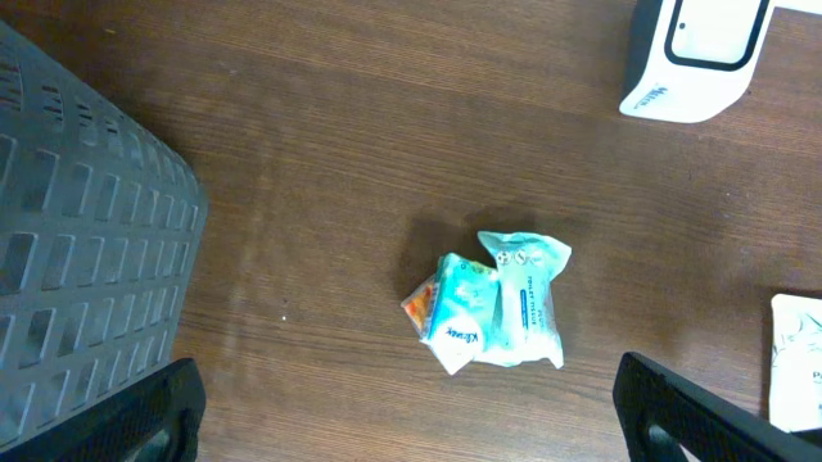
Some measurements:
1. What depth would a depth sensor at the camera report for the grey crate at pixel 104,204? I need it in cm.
I'd estimate 23.0 centimetres.
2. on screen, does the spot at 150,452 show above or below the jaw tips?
In the photo, the spot at 150,452 is below the jaw tips.
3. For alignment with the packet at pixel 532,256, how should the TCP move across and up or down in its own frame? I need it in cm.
The gripper should go 10.2 centimetres right and 10.1 centimetres down.
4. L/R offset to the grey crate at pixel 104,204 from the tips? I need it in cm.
About 17.1 centimetres left.
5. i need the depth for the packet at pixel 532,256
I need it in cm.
I'd say 35.2 centimetres.
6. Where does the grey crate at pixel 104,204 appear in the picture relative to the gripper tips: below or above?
The grey crate at pixel 104,204 appears above the gripper tips in the picture.
